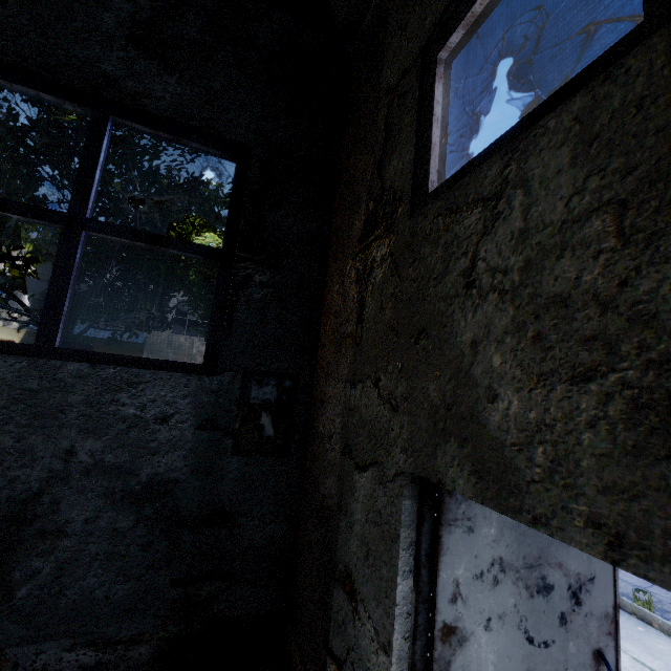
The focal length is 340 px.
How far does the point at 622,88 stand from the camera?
3.60ft

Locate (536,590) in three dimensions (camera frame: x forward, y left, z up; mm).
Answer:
(1894, -1133, -1441)

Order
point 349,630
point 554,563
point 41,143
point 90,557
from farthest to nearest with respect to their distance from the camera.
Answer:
point 41,143
point 90,557
point 349,630
point 554,563

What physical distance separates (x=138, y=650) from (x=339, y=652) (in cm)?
183

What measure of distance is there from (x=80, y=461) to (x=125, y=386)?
0.68m

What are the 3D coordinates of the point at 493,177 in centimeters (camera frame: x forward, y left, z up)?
(158, -75, 75)

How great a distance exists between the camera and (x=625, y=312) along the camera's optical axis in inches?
39.0

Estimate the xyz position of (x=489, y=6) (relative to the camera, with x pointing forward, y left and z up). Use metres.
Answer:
(2.01, -0.92, 1.97)

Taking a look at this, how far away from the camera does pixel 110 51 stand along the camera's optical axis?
127 inches

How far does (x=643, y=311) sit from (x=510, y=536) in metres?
1.55

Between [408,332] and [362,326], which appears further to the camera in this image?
[362,326]

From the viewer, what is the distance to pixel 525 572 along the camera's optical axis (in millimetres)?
1896

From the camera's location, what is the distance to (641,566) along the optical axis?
34.2 inches

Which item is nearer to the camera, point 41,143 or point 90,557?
point 90,557

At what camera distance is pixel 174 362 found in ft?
10.4

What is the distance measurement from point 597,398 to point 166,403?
3.15 m

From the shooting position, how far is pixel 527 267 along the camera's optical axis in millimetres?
1329

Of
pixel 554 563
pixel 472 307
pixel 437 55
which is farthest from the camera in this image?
pixel 437 55

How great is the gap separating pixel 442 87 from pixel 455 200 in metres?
1.10

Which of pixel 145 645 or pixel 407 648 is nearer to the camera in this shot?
pixel 407 648

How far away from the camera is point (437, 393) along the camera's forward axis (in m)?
1.72

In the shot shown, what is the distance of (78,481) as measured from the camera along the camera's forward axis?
2.77 metres

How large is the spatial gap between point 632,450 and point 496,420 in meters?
0.46
